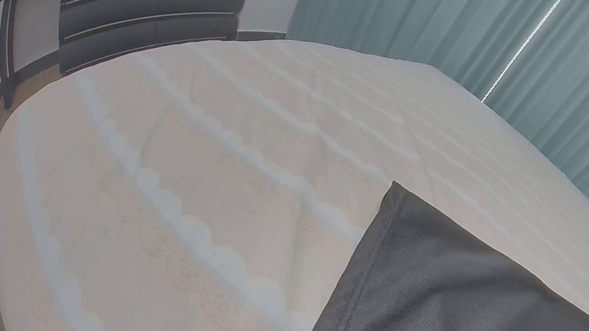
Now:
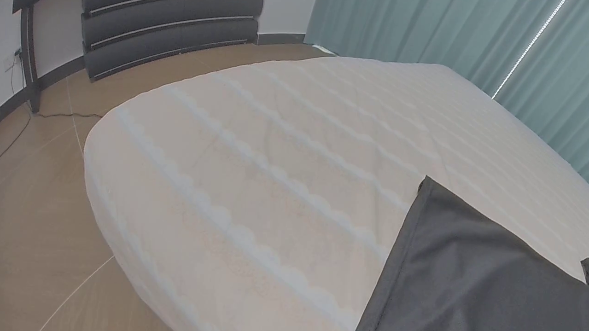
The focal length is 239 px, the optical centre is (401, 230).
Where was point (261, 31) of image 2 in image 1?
[241, 29]
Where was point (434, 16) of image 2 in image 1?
[423, 16]
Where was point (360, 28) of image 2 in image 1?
[345, 27]
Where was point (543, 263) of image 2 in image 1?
[558, 304]
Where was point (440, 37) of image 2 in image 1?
[427, 37]
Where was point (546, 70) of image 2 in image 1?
[539, 74]
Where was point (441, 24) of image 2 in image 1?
[430, 24]
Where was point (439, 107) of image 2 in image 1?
[422, 101]
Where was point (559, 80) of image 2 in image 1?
[553, 85]
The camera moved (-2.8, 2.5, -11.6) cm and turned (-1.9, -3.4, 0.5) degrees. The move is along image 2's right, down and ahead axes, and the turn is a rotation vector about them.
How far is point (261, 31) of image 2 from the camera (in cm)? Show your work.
In image 1: (241, 29)
Lens distortion: too large to triangulate
Depth by eye ≈ 135.6 cm
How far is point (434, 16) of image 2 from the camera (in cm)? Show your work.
In image 1: (423, 16)
Lens distortion: too large to triangulate
Depth by eye ≈ 127.2 cm
